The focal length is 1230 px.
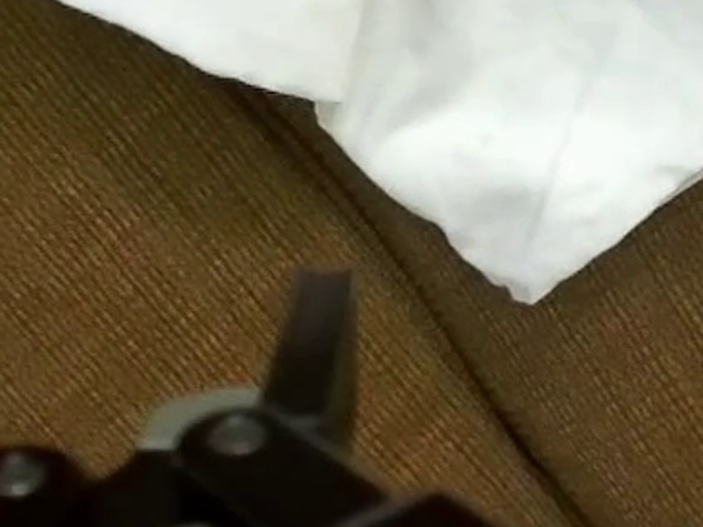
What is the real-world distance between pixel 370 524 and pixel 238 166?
0.371m

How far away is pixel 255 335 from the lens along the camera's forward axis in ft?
1.575

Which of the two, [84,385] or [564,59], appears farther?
[84,385]

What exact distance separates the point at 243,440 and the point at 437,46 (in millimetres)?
332

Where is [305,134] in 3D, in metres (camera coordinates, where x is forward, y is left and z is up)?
(0.466, 0.017, 0.049)

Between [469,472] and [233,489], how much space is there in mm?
397

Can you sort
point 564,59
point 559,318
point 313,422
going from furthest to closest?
point 559,318 > point 564,59 > point 313,422

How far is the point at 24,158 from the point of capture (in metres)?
0.462

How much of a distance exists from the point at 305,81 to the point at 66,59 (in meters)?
0.103

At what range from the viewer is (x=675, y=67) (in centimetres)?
41.2

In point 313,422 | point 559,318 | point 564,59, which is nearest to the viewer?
point 313,422

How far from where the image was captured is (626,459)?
0.494 meters

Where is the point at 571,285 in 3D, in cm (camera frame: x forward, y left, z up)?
(47.0, -8.5, -0.8)

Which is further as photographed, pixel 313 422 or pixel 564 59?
pixel 564 59

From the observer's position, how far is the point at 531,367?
0.484m

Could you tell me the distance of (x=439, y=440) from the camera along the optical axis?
494mm

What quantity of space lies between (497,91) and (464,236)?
0.178 feet

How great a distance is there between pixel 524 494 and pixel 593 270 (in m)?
0.101

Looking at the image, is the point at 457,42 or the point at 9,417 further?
the point at 9,417

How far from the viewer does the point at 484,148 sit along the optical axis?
1.442ft

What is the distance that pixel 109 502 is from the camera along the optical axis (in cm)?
11.6

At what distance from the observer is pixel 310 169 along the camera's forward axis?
46.7cm

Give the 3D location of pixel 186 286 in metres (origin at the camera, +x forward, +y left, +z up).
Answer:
(0.476, 0.062, -0.009)
